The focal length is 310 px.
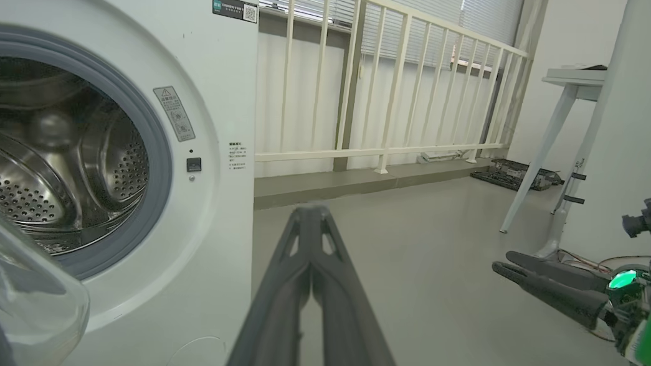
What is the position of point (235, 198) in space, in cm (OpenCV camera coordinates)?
(-14.8, 2.7, 50.1)

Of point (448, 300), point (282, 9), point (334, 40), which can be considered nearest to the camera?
point (448, 300)

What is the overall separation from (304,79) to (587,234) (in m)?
1.329

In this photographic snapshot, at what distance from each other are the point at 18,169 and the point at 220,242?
0.424m

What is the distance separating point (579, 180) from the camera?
115.7 cm

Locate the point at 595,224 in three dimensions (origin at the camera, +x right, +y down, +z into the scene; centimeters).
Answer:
(99.5, 15.4, 113.3)

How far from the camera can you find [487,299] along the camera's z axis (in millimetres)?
964

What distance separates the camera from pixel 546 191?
2.186 metres

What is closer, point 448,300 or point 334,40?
point 448,300

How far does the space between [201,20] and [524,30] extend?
2885 millimetres

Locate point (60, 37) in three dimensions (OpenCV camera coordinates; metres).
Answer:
(-0.297, -0.162, 0.315)

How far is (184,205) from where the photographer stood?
472 mm

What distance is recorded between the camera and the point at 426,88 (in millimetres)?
1881

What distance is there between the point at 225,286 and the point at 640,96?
4.490 feet

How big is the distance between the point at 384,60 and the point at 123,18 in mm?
1468

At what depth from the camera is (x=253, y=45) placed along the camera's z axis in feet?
1.439

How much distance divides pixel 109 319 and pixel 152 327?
67mm

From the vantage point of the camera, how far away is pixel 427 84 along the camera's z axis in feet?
6.131

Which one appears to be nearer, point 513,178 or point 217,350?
point 217,350

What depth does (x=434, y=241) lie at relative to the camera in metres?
1.288

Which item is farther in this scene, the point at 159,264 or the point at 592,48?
the point at 592,48

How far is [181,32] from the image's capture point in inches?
14.89

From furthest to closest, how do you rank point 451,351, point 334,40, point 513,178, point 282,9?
point 513,178, point 334,40, point 282,9, point 451,351
